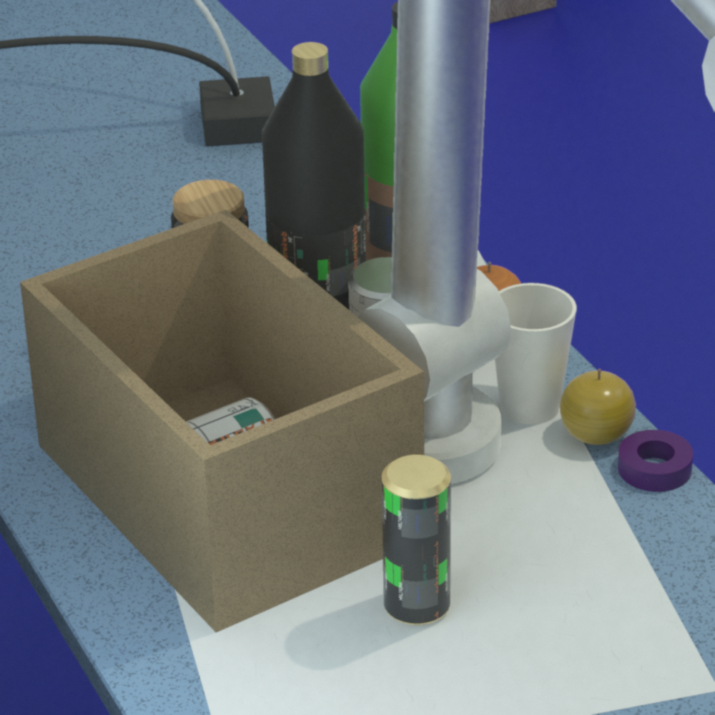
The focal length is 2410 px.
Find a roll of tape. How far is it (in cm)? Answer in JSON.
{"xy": [655, 472], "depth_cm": 202.6}
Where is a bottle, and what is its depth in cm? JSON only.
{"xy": [315, 176], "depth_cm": 205.4}
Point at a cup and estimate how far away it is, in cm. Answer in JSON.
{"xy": [535, 352], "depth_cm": 206.1}
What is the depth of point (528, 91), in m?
4.006
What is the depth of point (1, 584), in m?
2.986
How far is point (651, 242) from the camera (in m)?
3.612
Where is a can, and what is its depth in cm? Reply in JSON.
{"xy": [416, 539], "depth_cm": 184.5}
